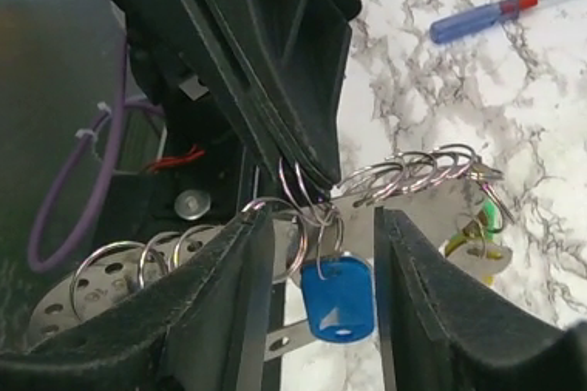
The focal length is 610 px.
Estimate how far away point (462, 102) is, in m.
0.56
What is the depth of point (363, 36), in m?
0.63
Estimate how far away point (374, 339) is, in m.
0.42
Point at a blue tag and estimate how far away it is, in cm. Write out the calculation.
Position in the image: (337, 299)
Endpoints: (331, 258), (349, 341)
Apparent size = √((349 − 331)² + (341 − 258)²) = 85 px
Physical size ≈ 2.4 cm
Distance from the camera = focal length × physical size / apparent size = 610 × 2.4 / 85 = 17.2 cm
